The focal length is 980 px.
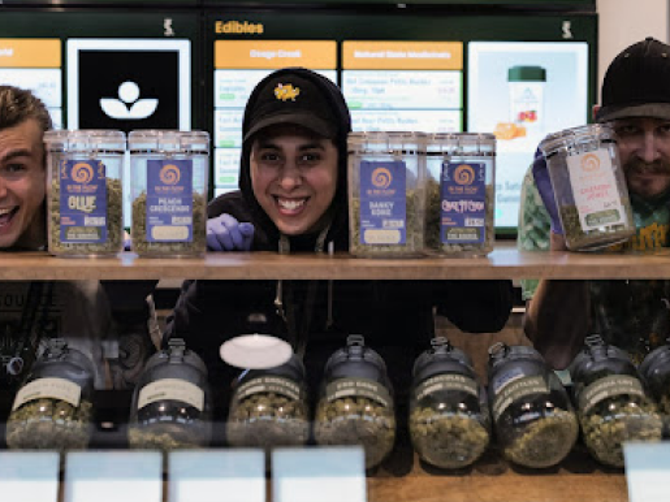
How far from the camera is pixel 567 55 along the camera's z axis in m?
3.08

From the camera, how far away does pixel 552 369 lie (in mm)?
1331

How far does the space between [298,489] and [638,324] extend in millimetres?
535

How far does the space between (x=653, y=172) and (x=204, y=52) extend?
1.74 metres

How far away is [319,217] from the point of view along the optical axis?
1576mm

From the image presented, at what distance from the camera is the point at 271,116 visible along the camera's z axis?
1.54 meters

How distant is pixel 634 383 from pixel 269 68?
200 cm

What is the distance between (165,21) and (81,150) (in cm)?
178

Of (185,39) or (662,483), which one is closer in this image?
(662,483)

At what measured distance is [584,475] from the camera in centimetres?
127

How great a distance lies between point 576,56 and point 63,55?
1.60 m

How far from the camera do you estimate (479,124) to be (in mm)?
3099

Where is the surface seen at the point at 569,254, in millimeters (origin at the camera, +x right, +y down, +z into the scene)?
(333, 5, 1394)

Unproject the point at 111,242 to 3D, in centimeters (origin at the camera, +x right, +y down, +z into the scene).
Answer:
(-30, -1, 134)

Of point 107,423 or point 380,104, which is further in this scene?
point 380,104

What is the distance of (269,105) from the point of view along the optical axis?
1.57m

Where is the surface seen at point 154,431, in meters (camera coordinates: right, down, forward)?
(-0.22, 0.22, 1.21)

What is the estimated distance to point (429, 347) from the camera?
135cm

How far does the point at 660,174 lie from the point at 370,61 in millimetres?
1563

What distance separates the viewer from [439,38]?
3.06 metres

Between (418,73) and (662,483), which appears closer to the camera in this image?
(662,483)
